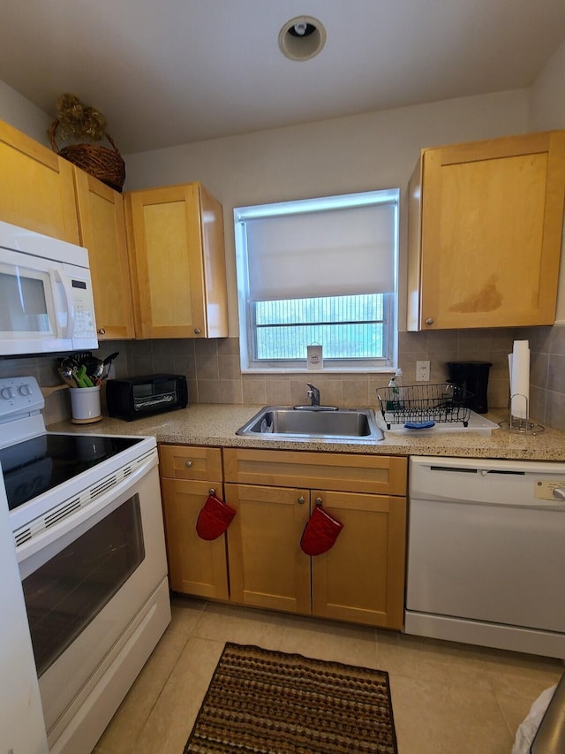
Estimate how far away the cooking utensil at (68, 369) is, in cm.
164.8
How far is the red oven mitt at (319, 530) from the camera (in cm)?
131.6
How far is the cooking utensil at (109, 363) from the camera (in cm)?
175.9
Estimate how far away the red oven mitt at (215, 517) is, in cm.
141.7
